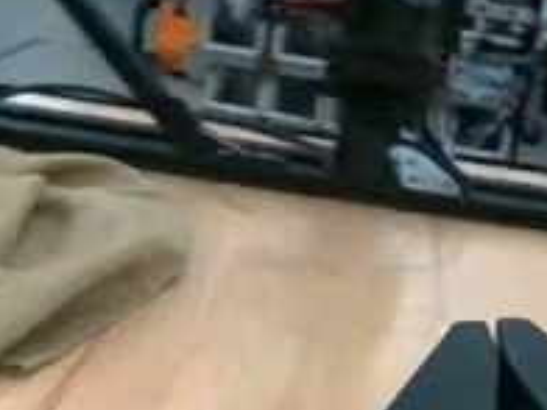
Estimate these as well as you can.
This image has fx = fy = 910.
**Report the depth value at the surface at [40, 350]. Report lengths in m. Just the number.**
0.474

**How far is the surface at [40, 350] away from the surface at [174, 32] (m)? Just the number.**
3.876

**Check the photo: how much farther is the surface at [255, 79] than the surface at [425, 277] (m)? Just the number.**
1.717

**From this vantage point, how far off is the surface at [104, 375] (m)? Just the number.**
0.466

**How far does the surface at [174, 32] lie from the point of view of this shot (m)? Just the number.**
4.238

